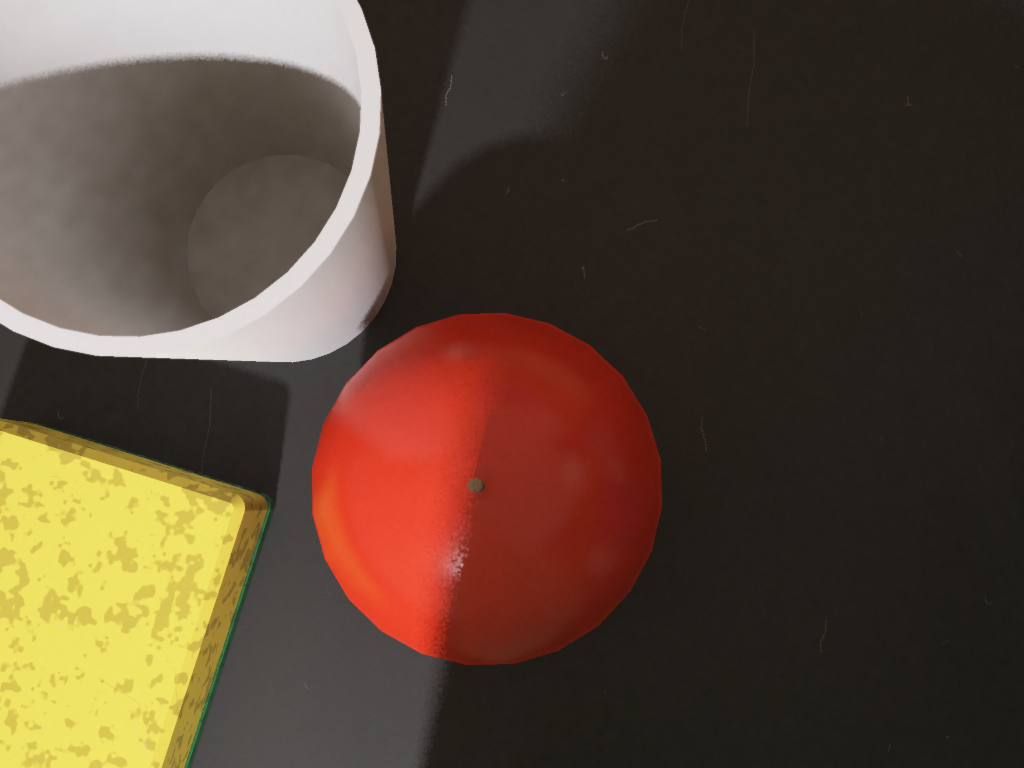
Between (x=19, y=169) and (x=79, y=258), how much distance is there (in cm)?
2.2

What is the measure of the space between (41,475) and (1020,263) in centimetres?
23.2

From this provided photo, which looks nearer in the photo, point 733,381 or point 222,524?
point 222,524

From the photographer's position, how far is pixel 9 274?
197 millimetres

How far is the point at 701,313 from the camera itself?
0.29m

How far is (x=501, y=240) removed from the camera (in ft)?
0.97

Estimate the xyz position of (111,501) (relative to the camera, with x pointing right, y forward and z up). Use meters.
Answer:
(-0.087, 0.260, -0.025)

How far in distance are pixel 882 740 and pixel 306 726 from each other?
136 mm

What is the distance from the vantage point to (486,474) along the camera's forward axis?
0.726 feet

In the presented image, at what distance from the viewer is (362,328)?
289 mm

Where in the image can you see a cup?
(192, 177)

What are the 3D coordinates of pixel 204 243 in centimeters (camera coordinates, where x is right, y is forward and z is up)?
(-7.5, 29.2, 3.4)

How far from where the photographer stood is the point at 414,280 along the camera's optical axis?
29.4 centimetres

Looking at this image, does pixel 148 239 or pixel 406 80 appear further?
pixel 406 80

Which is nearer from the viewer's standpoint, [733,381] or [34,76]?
[34,76]

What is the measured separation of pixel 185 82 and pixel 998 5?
0.644 ft

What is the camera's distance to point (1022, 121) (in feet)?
0.96

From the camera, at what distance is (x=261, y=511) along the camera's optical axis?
276mm
